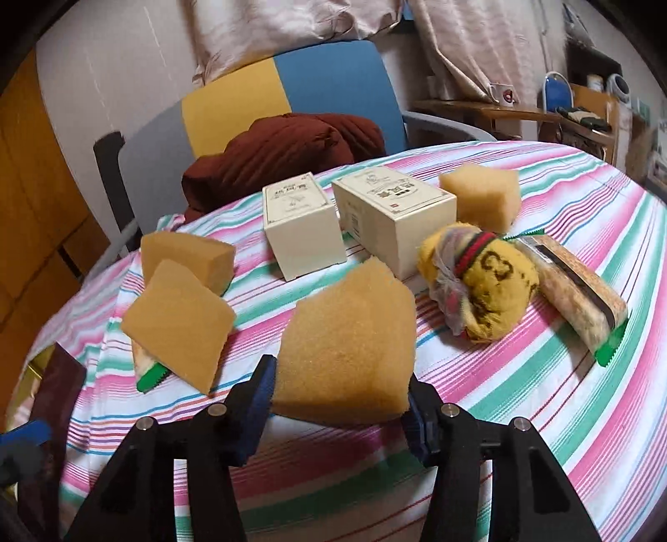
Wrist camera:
Q1. What's the distance to the spot at pixel 163,464 from the camera position, in mm?
A1. about 52 mm

Q2. What's the distance to the spot at pixel 274,376 from the camera position, in mm?
A2. about 108 mm

Q3. What's the distance to the spot at pixel 427,406 from the camera position, in mm?
A3. about 79 mm

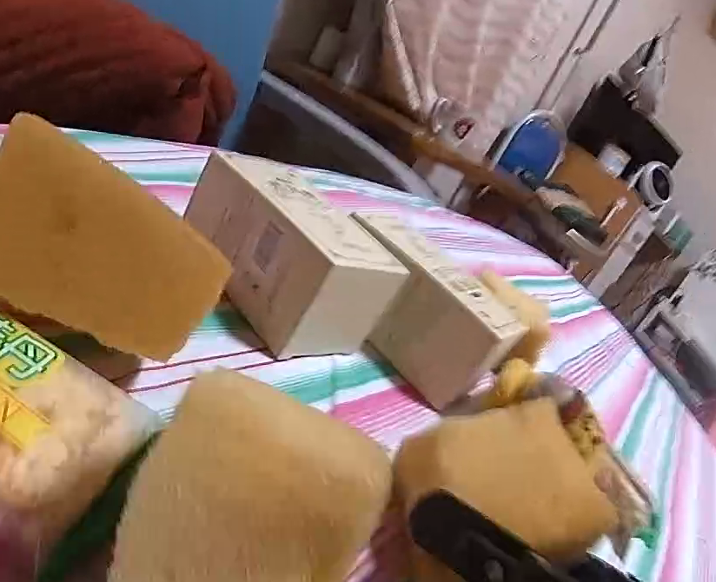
Q4. What's the distance to the spot at pixel 249,48 from the camera position, in mm?
A4. about 911 mm

Q5. What's the distance to the spot at pixel 374,319 from the camera position, in mm?
A5. about 241 mm

Q6. What's the distance to the spot at pixel 182,46 from the camera position, in mm?
A6. about 474 mm

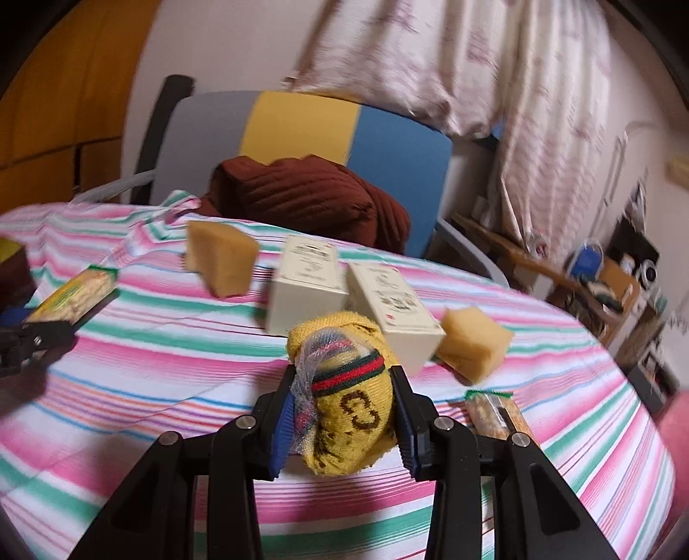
Q7. What's the distance to the spot at pixel 265,418 from the camera position, in mm?
A7. about 80 mm

Q8. What's the distance to the spot at pixel 263,192 from the camera position, in mm?
A8. about 519 mm

Q9. What's the distance to the spot at pixel 322,516 from the camera position, in mm?
A9. about 97 mm

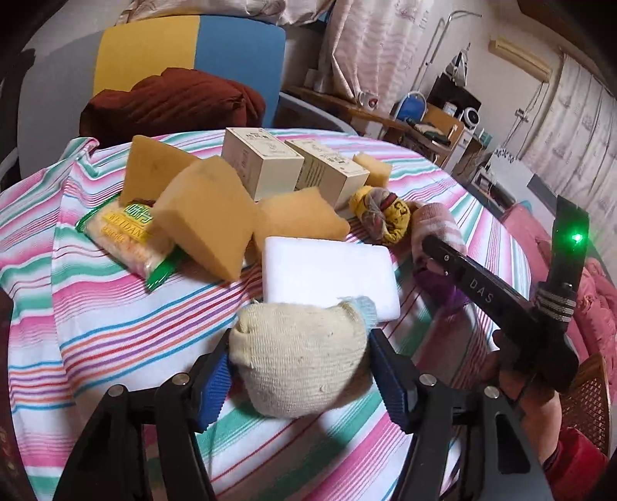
Q10. What's the distance to the spot at pixel 443,214 from the camera position, in mm?
A10. about 196 mm

Q11. What's the distance to the spot at pixel 205,257 from the camera position, in mm?
A11. about 135 mm

Q12. What's the distance to the spot at pixel 213,290 from the camera position, in mm?
A12. about 150 mm

